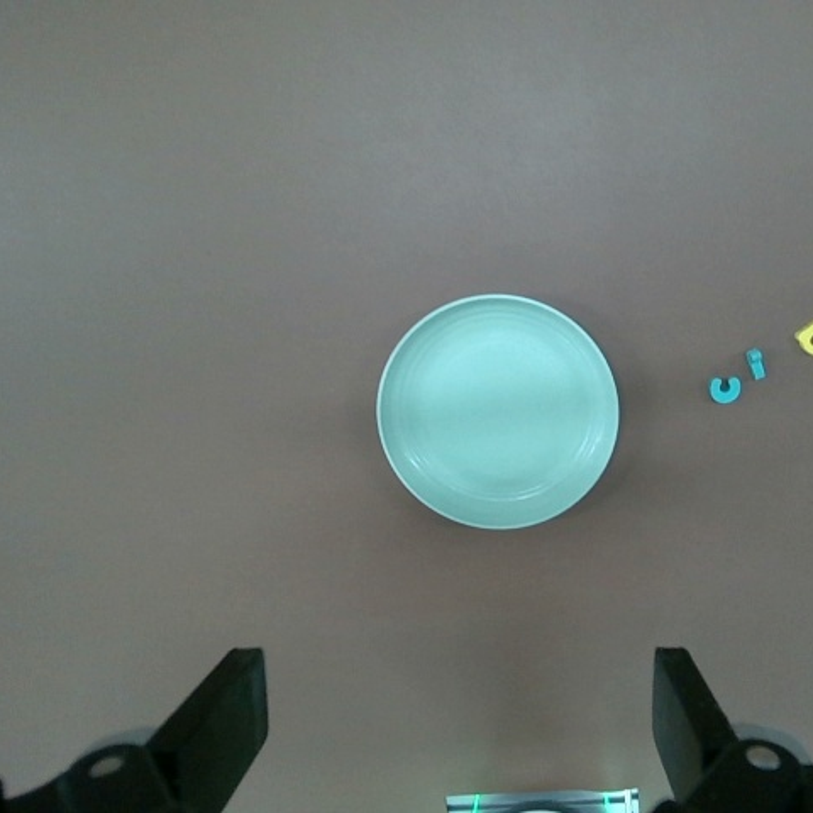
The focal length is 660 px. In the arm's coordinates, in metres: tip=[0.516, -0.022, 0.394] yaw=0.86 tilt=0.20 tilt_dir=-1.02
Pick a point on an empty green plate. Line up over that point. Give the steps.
Empty green plate: at (498, 412)
Spot straight below the gripper: (518, 357)
Gap right in the image ~ -0.018 m
Gap up in the image ~ -0.047 m
Image right, in the arm's axes = (cos(yaw), sin(yaw)) = (cos(0.86), sin(0.86)) = (0.652, 0.758)
Image up, in the arm's axes = (-sin(yaw), cos(yaw)) = (-0.758, 0.652)
Move = gap right * image right + gap up * image up = -0.018 * (0.652, 0.758) + (-0.047) * (-0.758, 0.652) = (0.024, -0.044) m
New position = tip + move = (0.516, -0.022) + (0.024, -0.044) = (0.540, -0.066) m
Distance to move = sqrt(0.024**2 + (-0.044)**2) = 0.050 m
Lined up before the move (within 0.02 m)? 0.050 >= 0.02, so no
